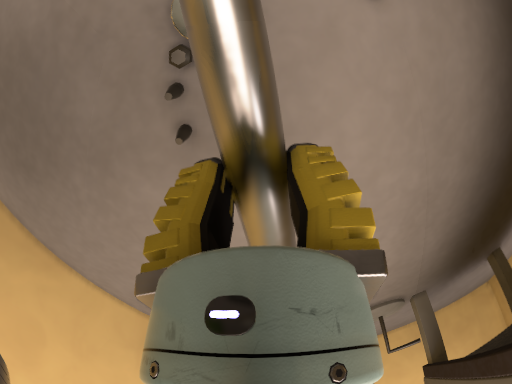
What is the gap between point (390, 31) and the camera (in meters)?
0.27

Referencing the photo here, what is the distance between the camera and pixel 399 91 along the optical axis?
34.4 cm

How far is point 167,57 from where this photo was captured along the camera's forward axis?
0.31m

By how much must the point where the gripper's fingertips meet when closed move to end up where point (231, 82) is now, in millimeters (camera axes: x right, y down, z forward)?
(-11, -41, -38)

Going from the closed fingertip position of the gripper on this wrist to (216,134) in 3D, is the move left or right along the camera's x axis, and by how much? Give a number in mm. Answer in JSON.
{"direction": "left", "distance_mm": 21}

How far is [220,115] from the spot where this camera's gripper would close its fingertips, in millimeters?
44

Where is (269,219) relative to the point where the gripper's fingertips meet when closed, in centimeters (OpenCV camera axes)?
(0.7, 1.9, 0.6)

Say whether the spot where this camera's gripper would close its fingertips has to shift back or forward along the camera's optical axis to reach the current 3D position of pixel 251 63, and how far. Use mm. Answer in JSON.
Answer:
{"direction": "back", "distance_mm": 41}

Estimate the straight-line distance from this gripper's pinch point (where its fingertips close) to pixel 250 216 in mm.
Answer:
20

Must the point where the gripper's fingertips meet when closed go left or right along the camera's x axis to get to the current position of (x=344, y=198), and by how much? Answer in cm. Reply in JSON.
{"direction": "right", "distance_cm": 3.2}

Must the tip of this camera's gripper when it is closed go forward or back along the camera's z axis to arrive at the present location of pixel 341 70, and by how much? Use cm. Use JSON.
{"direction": "forward", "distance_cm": 21.1}

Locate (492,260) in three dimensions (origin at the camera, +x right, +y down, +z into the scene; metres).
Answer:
(1.966, 0.569, 0.960)

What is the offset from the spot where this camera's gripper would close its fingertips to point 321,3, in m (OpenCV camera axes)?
(0.107, -0.307, 0.133)

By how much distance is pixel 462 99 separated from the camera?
32.9cm

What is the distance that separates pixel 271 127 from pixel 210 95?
0.03 metres

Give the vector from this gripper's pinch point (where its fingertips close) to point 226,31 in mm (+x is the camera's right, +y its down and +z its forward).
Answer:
(-13, -58, -51)

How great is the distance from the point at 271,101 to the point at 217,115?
0.03m

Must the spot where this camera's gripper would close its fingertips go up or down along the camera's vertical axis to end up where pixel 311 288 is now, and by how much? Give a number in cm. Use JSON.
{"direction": "down", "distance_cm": 2.3}

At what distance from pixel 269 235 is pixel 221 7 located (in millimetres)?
122

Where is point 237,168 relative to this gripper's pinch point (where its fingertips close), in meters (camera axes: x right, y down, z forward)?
(-0.010, -0.008, -0.012)
